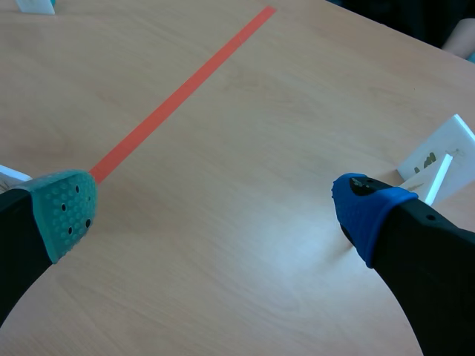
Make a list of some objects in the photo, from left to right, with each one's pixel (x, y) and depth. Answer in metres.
1. red tape strip: [123, 149]; 0.346 m
2. white plastic stand: [444, 165]; 0.274 m

